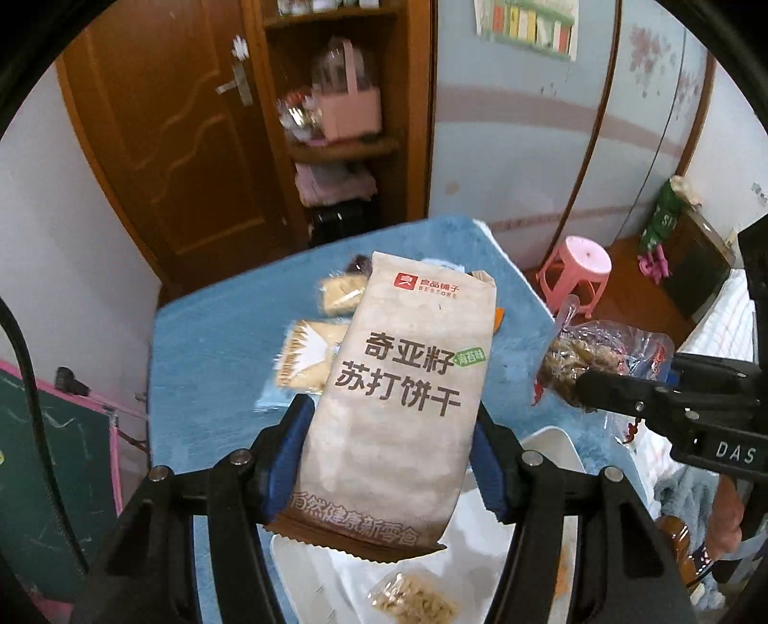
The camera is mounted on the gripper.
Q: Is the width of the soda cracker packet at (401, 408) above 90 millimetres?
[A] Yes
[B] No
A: B
